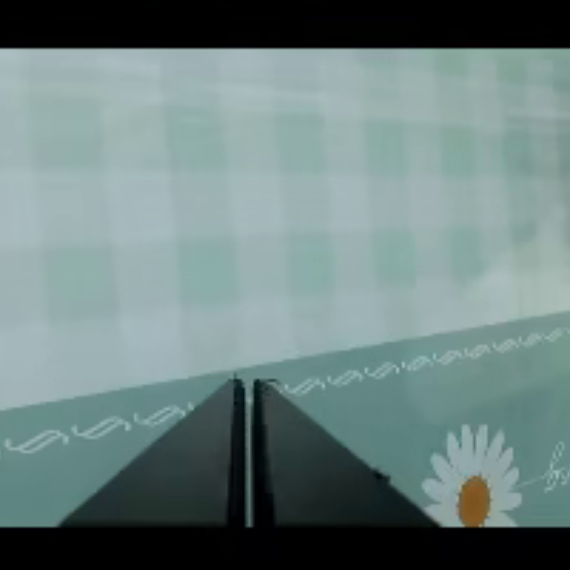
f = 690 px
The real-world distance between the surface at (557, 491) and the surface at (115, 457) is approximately 40 cm.
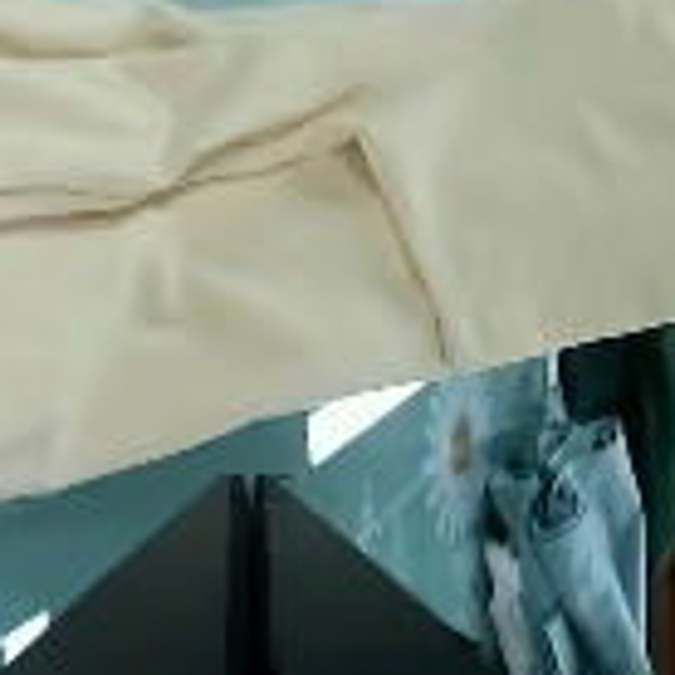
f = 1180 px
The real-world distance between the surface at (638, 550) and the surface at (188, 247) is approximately 51 cm.
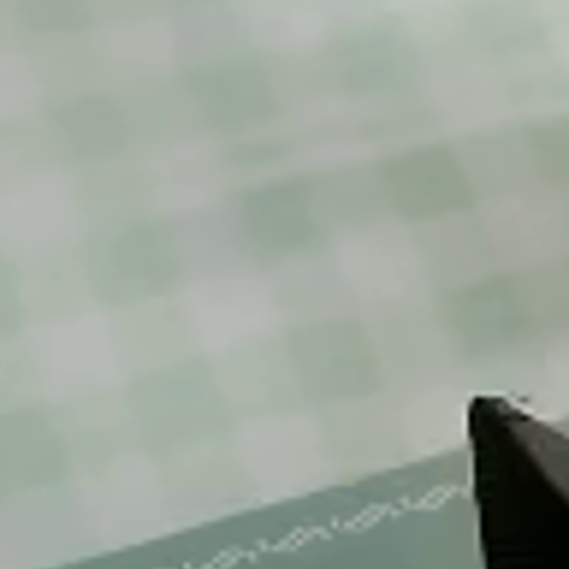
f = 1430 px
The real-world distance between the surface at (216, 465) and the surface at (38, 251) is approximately 13 cm.
